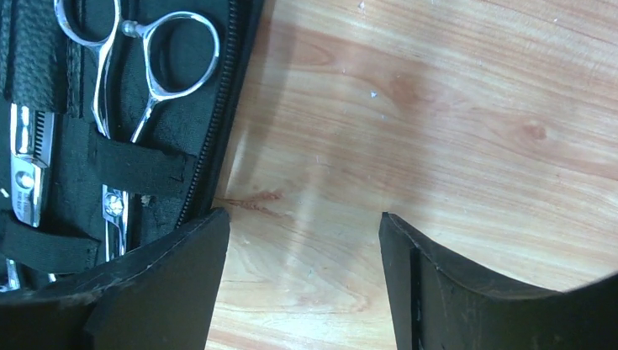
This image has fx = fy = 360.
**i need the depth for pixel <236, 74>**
about 128 millimeters

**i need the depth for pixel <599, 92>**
about 128 millimeters

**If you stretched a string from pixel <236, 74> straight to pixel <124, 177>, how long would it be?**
about 57 millimeters

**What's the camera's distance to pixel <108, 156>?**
about 134 millimeters

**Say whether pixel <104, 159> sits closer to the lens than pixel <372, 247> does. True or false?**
true

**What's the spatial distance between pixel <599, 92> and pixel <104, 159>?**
about 184 millimeters

